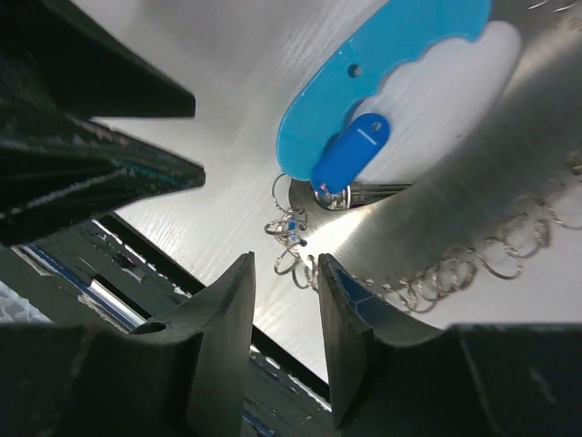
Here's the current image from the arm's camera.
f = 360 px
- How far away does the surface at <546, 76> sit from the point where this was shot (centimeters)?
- About 15.1 centimeters.
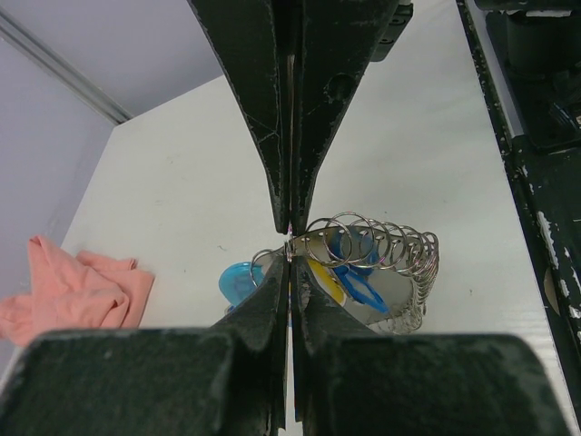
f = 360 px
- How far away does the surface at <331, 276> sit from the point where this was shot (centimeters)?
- About 16.1 centimeters.
